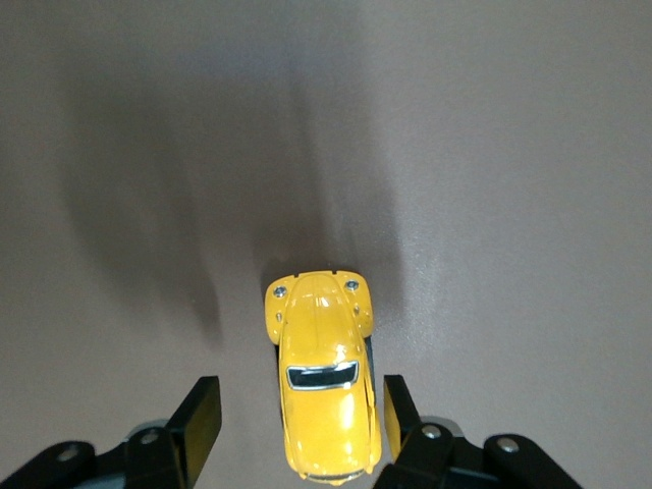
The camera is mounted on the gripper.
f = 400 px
**Question:** Please determine whether the car is closer to the camera than the surface at (64,206). Reply YES or NO.
**Answer:** YES.

